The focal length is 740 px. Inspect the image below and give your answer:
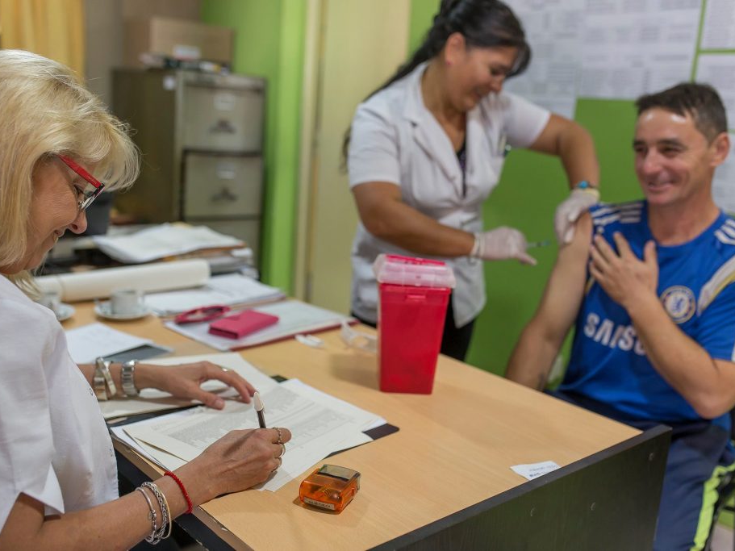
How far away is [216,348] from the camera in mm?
1659

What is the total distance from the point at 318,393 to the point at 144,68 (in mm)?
2706

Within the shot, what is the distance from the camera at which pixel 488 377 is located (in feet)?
5.34

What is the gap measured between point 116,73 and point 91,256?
1808 mm

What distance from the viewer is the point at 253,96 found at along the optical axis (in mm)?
3623

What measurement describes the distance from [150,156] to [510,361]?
2.26 m

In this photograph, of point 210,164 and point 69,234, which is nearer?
point 69,234

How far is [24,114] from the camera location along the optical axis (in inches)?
33.0

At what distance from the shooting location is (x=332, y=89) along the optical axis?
143 inches

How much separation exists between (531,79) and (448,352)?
1.13 meters

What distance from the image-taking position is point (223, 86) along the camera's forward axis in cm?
350

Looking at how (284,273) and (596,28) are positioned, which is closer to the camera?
(596,28)

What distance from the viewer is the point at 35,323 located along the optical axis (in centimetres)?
82

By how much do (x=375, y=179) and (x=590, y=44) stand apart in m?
1.06

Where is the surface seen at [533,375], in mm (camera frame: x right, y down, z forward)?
(439, 265, 1967)

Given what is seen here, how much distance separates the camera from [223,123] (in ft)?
11.6

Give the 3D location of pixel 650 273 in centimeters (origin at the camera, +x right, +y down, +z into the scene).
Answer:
(67, 0, 175)

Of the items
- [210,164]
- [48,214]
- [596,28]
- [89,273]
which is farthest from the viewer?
[210,164]

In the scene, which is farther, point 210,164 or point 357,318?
point 210,164

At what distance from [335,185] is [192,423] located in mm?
2554

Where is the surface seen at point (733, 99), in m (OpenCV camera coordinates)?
(1.08, -0.52, 2.21)

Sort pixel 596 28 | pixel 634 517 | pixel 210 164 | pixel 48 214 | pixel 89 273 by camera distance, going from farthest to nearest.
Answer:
1. pixel 210 164
2. pixel 596 28
3. pixel 89 273
4. pixel 634 517
5. pixel 48 214

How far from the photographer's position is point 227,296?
209 cm
